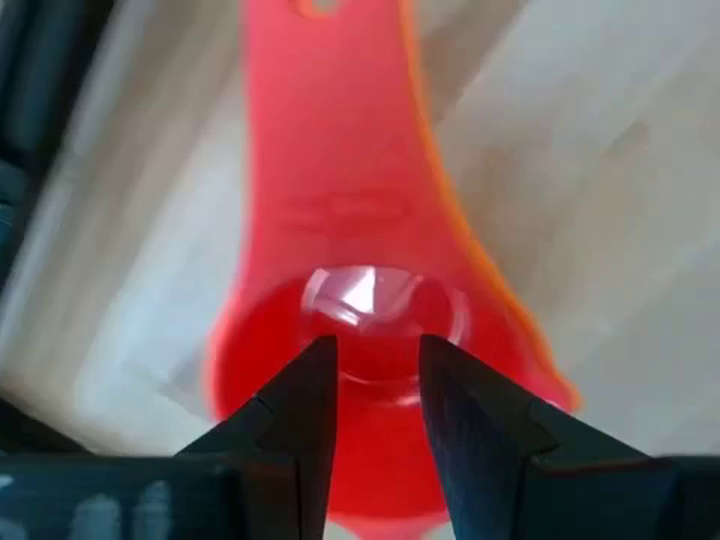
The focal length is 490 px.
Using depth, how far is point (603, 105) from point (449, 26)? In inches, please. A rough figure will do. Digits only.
2
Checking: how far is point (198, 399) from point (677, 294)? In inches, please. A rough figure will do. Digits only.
7
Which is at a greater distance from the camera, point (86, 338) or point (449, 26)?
point (86, 338)
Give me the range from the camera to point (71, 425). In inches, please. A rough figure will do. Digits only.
8
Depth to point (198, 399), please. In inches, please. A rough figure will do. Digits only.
8
